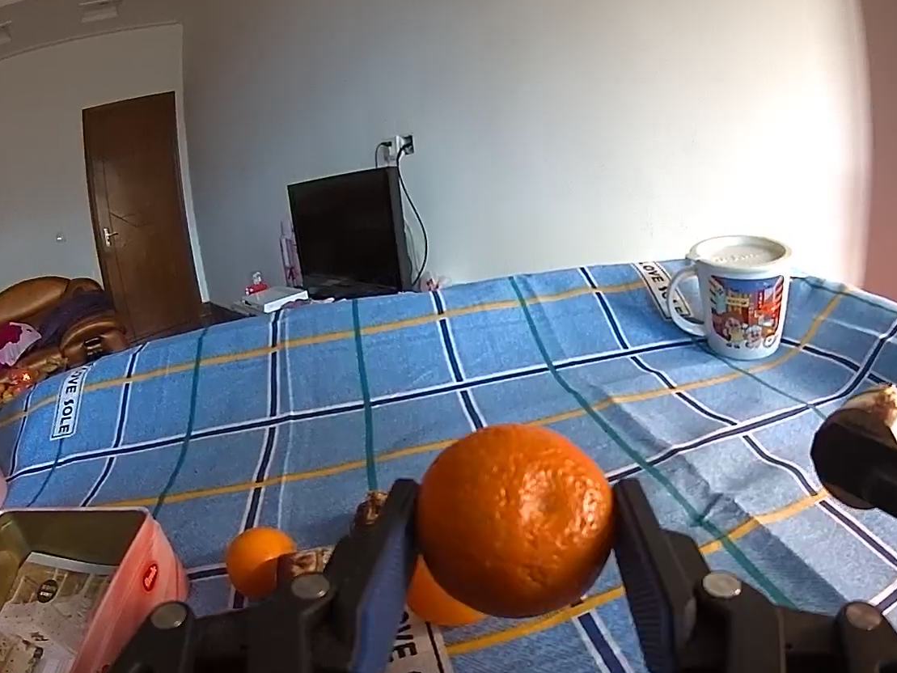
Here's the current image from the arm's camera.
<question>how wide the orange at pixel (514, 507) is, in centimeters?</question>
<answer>4.2 centimeters</answer>
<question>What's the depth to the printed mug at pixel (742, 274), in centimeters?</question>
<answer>38.2 centimeters</answer>
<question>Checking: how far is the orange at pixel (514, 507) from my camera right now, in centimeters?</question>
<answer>9.8 centimeters</answer>
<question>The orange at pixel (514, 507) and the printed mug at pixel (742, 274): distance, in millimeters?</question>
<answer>359 millimeters</answer>
